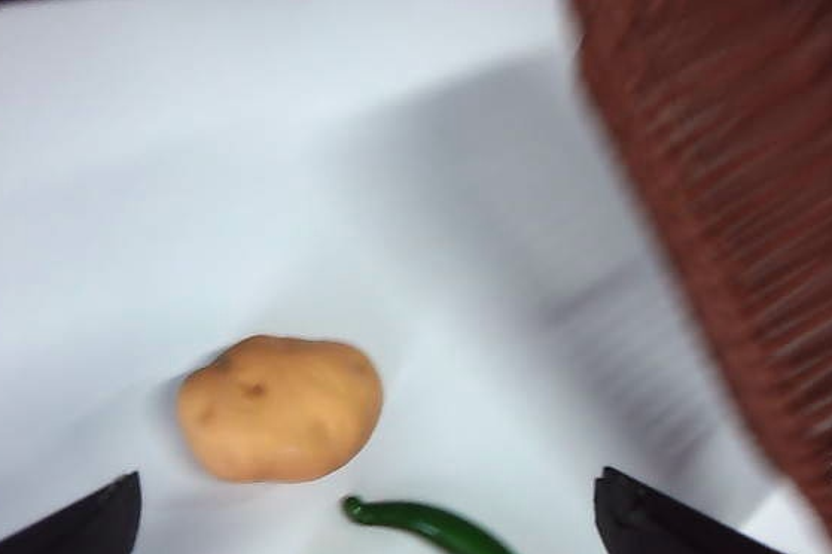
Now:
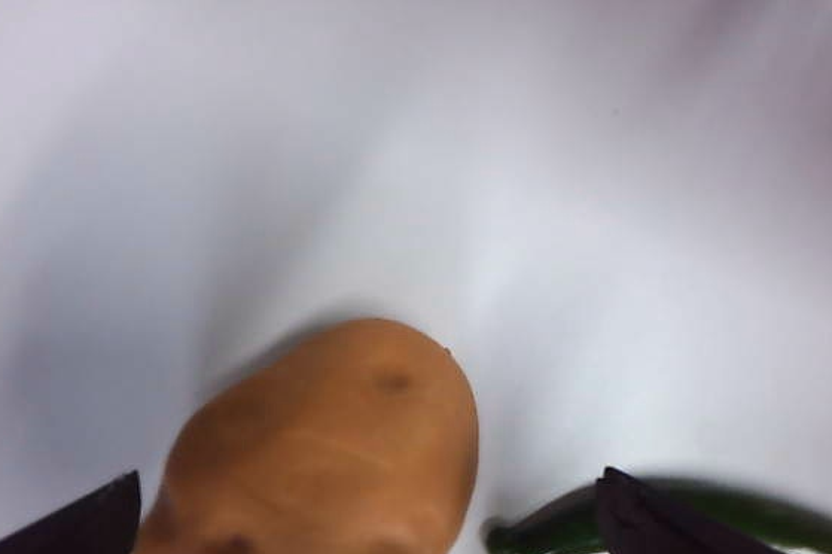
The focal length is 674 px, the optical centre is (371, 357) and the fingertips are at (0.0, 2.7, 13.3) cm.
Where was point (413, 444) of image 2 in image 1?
[356, 391]
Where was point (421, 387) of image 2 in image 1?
[368, 376]
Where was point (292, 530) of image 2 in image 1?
[288, 393]
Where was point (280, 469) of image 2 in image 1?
[295, 365]
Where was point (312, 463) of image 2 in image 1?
[310, 370]
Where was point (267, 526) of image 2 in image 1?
[276, 386]
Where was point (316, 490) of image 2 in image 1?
[307, 382]
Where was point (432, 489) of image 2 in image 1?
[354, 417]
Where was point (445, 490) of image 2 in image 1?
[359, 423]
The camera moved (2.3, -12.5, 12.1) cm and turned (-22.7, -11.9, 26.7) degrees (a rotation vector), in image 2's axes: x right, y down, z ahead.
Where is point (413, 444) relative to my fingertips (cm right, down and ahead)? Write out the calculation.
Same point in image 1: (356, 391)
Lens distortion: small
Without the rotation = (356, 391) rotated by (22.7, 11.9, -26.7) degrees = (450, 91)
Disparity in y = 91 - 444 = -353 px
Pixels from centre = 91 - 357 = -266 px
Depth = (focal length · move down - pixels from centre · move ahead) / disparity = (674 · (-12.5) - (-266) · 12.1) / (-353) = (-8425 - (-3218.6)) / (-353) = -5206.4 / (-353) = 14.7 cm
Right of the camera = (x - centre x) · depth / focal length = (413 - 371) · 14.7 / 674 = 0.9 cm
Down from the camera = (y - centre y) · depth / focal length = (444 - 357) · 14.7 / 674 = 1.9 cm
From the fingertips = (right, down, depth) - fingertips = (0.9, 1.9, 14.7) - (0.0, 2.7, 13.3) = (0.9, -0.8, 1.4) cm
Is that point where the fingertips would close? no
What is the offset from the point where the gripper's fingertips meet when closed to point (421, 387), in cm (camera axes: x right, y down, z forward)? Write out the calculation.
Same point in image 1: (368, 376)
Lens distortion: small
Without the rotation = (368, 376) rotated by (22.7, 11.9, -26.7) degrees = (455, 69)
Disparity in y = 69 - 387 = -318 px
Pixels from centre = 69 - 357 = -288 px
Depth = (focal length · move down - pixels from centre · move ahead) / disparity = (674 · (-12.5) - (-288) · 12.1) / (-318) = (-8425 - (-3484.8)) / (-318) = -4940.2 / (-318) = 15.5 cm
Right of the camera = (x - centre x) · depth / focal length = (421 - 371) · 15.5 / 674 = 1.1 cm
Down from the camera = (y - centre y) · depth / focal length = (387 - 357) · 15.5 / 674 = 0.7 cm
From the fingertips = (right, down, depth) - fingertips = (1.1, 0.7, 15.5) - (0.0, 2.7, 13.3) = (1.1, -2.0, 2.2) cm
Is that point where the fingertips would close? no
